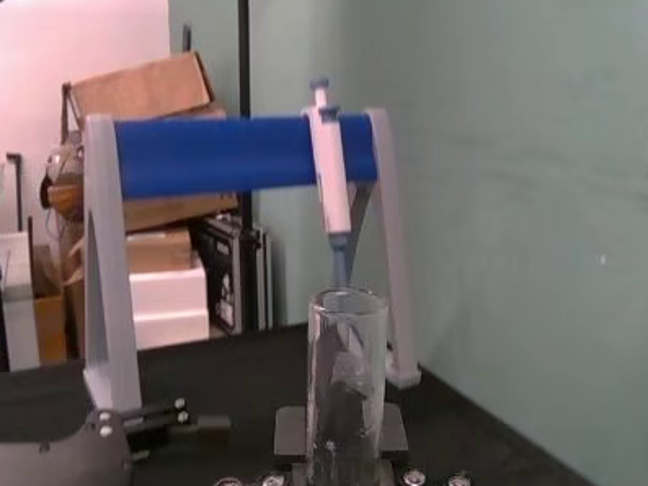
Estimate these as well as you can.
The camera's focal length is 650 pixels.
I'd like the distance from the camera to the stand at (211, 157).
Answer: 56.6 cm.
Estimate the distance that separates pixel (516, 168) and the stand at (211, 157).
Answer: 52.8 cm.
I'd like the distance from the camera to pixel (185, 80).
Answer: 174.3 cm.
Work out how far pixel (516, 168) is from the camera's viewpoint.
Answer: 93.3 cm.
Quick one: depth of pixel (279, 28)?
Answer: 157.8 cm.
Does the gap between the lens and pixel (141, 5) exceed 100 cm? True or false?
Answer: True.
